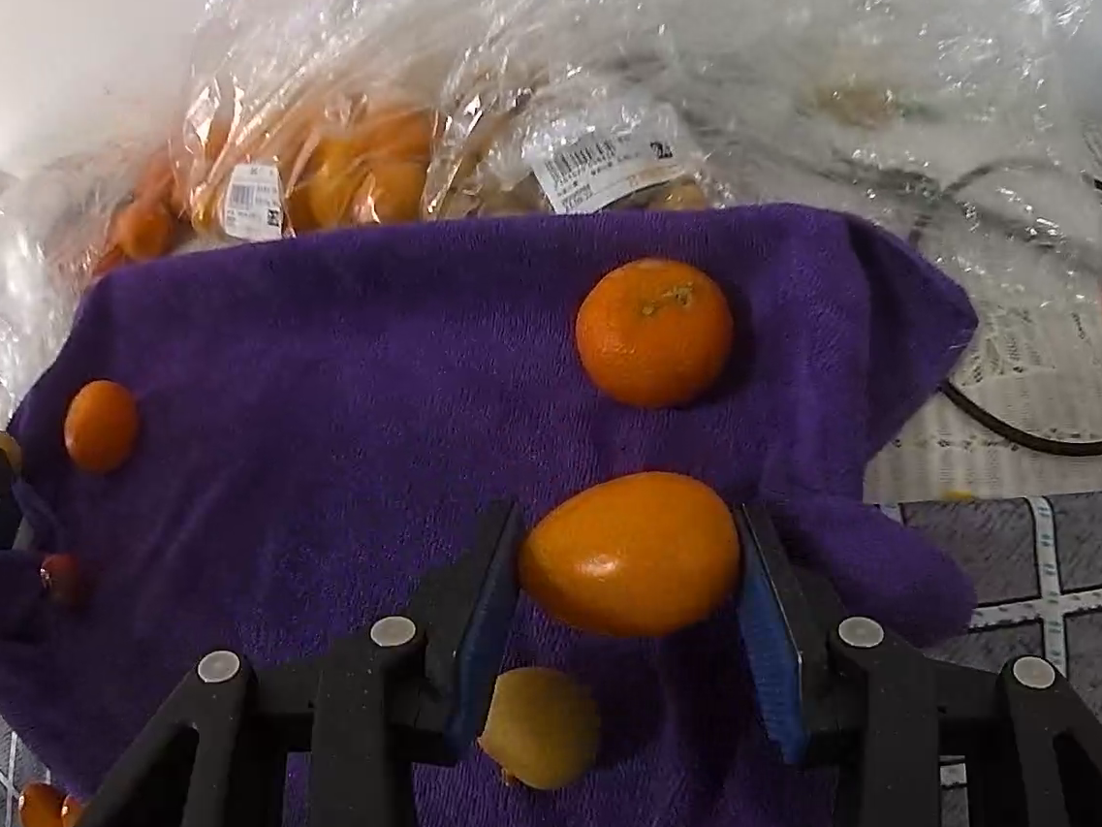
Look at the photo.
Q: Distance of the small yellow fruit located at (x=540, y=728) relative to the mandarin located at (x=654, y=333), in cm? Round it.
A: The distance is about 9 cm.
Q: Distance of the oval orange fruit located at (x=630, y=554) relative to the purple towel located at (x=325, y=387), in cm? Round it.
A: The distance is about 14 cm.
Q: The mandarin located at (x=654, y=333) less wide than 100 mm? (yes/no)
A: Yes
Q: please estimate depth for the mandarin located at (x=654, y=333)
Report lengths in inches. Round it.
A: Approximately 6 in.
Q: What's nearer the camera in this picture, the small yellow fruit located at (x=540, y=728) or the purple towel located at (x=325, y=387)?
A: The small yellow fruit is closer to the camera.
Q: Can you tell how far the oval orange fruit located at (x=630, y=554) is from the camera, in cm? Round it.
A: Roughly 9 cm.
